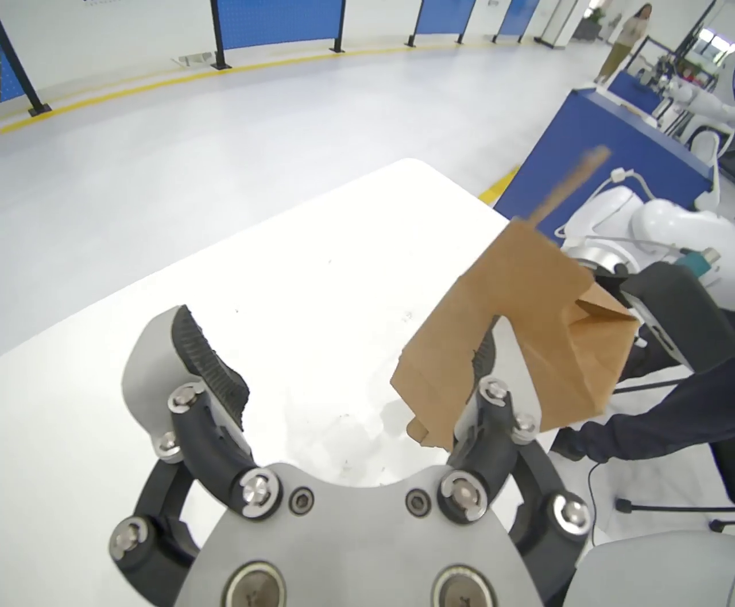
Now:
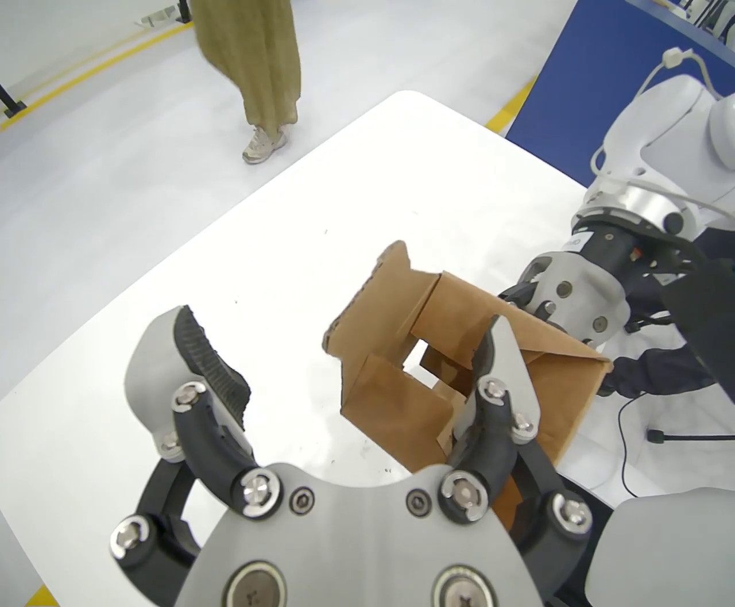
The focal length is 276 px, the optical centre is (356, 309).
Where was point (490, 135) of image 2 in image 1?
[483, 206]
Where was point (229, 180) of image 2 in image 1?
[236, 210]
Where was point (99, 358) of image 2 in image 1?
[91, 344]
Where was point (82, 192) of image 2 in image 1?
[89, 196]
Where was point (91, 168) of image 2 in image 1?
[102, 175]
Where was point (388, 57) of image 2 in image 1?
[395, 130]
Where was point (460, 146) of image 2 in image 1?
[455, 208]
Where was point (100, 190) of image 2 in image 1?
[107, 197]
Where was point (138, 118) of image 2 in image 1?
[159, 140]
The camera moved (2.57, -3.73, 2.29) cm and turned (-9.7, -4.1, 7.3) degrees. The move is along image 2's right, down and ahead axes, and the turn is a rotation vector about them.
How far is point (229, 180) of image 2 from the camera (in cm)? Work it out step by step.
In image 1: (236, 210)
Lens distortion: small
Without the rotation = (236, 210) rotated by (9.7, 4.1, -7.3) degrees = (236, 174)
Shift in x = 236 - 229 = 7 px, too small to triangulate
Depth: about 136.1 cm
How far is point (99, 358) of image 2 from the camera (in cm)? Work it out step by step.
In image 1: (91, 344)
Lens distortion: too large to triangulate
Depth: about 34.5 cm
